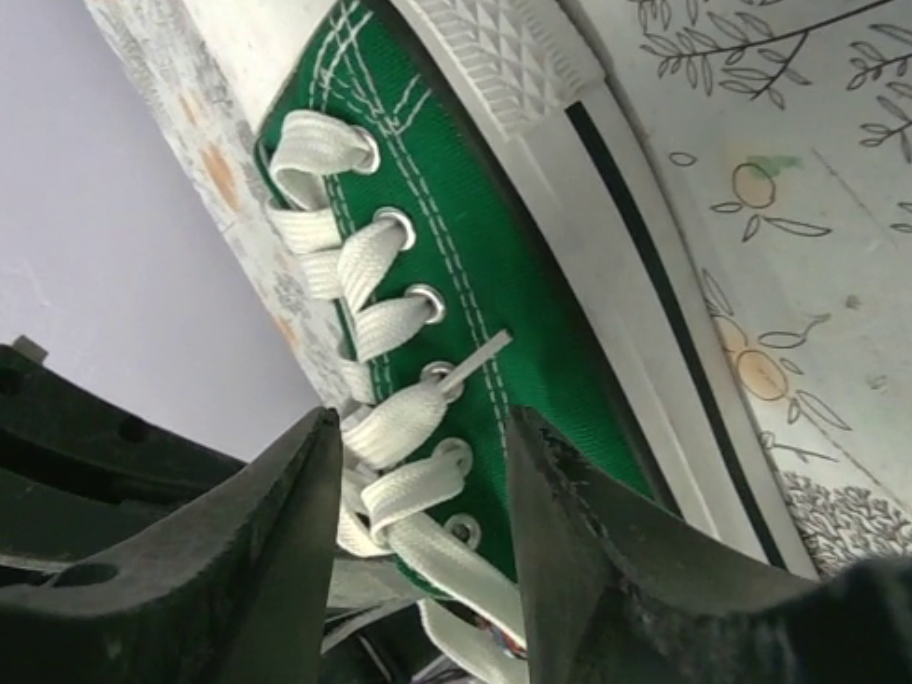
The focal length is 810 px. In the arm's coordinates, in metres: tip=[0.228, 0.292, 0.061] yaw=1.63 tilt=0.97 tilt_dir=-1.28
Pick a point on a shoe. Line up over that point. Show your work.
Shoe: at (470, 217)
Going straight down, the gripper lands at: (526, 354)
Offset right in the image ≈ -0.022 m
Offset up in the image ≈ 0.020 m
Image right, in the arm's axes = (cos(yaw), sin(yaw)) = (cos(1.63), sin(1.63)) = (-0.059, 0.998)
Image up, in the arm's axes = (-sin(yaw), cos(yaw)) = (-0.998, -0.059)
Move = offset right × image right + offset up × image up = -0.022 × (-0.059, 0.998) + 0.020 × (-0.998, -0.059) = (-0.019, -0.023) m
Goal = tip + move = (0.228, 0.292) + (-0.019, -0.023) = (0.209, 0.269) m
Length of the move = √((-0.019)² + (-0.023)²) = 0.030 m
Lined up already (within 0.02 m)? 0.030 ≥ 0.02, so no
